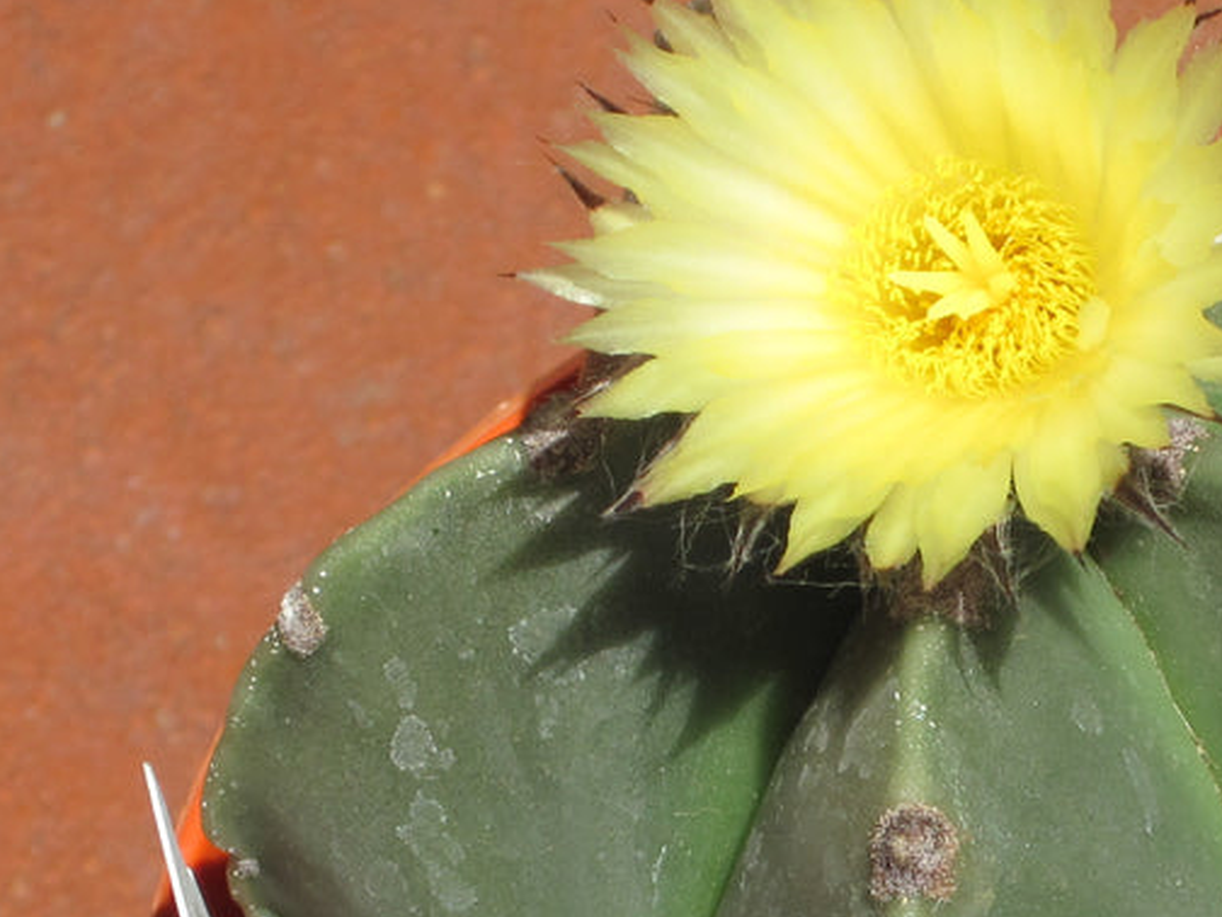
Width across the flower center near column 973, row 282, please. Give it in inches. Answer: Just about 0.6 inches.
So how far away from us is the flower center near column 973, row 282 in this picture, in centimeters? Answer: Looks like 27.6 centimeters.
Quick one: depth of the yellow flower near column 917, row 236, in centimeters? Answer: The camera is 27.9 centimeters from the yellow flower near column 917, row 236.
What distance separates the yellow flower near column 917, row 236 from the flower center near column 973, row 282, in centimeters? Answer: That's roughly 0.5 centimeters.
